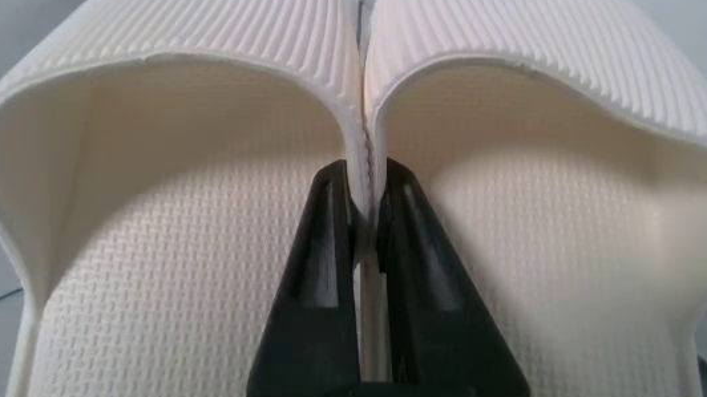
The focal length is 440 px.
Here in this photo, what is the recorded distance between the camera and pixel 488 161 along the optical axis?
0.202 meters

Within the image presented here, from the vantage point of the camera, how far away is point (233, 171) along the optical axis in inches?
8.24

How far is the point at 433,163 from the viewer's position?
199 mm

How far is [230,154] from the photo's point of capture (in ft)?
0.692

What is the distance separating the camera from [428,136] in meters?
0.192

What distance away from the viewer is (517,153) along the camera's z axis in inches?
7.97
